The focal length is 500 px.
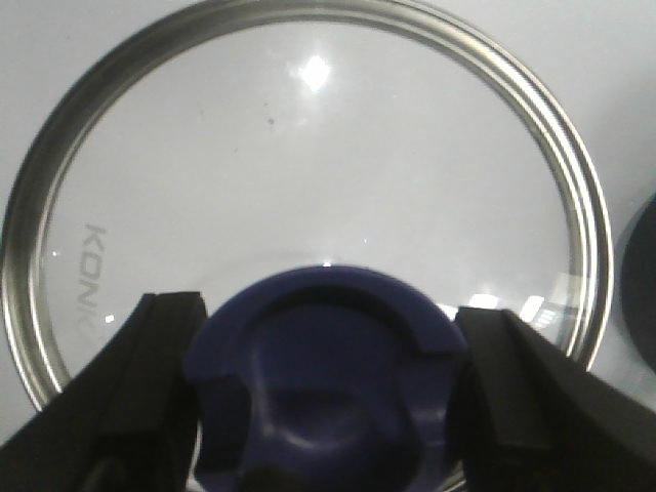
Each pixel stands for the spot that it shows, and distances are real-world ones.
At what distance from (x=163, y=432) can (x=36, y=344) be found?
16.3 centimetres

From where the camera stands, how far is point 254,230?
28.9cm

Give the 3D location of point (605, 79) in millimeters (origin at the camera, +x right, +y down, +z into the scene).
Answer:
(155, -82, 286)

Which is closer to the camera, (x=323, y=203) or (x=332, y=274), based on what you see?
(x=332, y=274)

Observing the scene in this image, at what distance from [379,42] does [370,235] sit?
0.107 meters

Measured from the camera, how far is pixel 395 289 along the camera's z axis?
96 millimetres

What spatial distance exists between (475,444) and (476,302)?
0.217 meters

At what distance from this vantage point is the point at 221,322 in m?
0.095

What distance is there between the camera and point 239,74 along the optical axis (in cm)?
27.7

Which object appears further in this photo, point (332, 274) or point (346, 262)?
point (346, 262)

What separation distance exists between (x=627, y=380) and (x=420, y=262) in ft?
0.491

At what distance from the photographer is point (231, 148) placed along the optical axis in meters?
0.282

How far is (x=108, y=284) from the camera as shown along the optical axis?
0.951ft

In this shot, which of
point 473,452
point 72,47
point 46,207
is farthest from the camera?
point 72,47

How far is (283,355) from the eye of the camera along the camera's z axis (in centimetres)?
9.9

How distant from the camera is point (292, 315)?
0.098 meters

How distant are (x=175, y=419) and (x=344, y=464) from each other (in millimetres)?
33

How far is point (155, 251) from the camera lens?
288 millimetres

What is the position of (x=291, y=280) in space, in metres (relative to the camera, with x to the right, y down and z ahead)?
(-0.007, 0.010, 0.095)

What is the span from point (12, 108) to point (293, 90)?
0.151m

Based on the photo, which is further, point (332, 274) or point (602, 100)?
point (602, 100)

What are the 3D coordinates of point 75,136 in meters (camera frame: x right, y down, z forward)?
(-0.106, -0.037, 0.213)

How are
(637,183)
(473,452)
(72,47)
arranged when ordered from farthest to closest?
1. (637,183)
2. (72,47)
3. (473,452)
